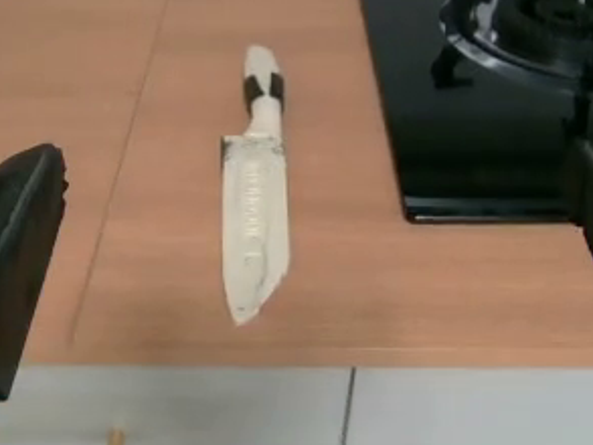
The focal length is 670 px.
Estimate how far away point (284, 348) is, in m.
0.341
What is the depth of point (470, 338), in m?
0.345
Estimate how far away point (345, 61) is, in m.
0.532
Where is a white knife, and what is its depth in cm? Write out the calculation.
Pixel: (256, 199)
Endpoints: (224, 185), (286, 184)
Apparent size = √((286 - 224)² + (185 - 184)²) = 62 px
Physical size ≈ 4.0 cm
Depth = focal length · physical size / apparent size = 670 · 4.0 / 62 = 43.2 cm
